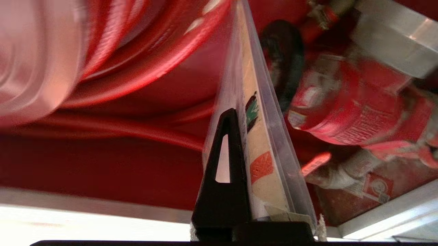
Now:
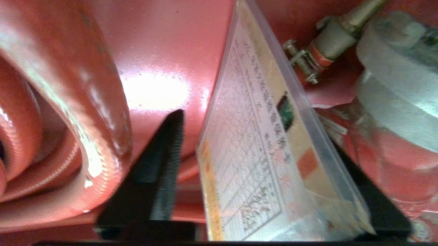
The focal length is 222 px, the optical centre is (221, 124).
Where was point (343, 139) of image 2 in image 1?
[345, 65]
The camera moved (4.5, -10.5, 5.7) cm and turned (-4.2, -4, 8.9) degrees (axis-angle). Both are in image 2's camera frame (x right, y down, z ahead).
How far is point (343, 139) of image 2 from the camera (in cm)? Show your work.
Same point in image 1: (345, 65)
Lens distortion: small
With the camera's turn undone = (345, 65) rotated by (4.2, 4, -8.9) degrees = (357, 23)
Parallax in y = 23 - 139 = -116 px
Pixels from centre = 23 - 124 = -101 px
Depth = (focal length * move down - pixels from centre * move ahead) / parallax = (222 * (-10.5) - (-101) * 5.7) / (-116) = (-2331 - (-575.7)) / (-116) = -1755.3 / (-116) = 15.1 cm
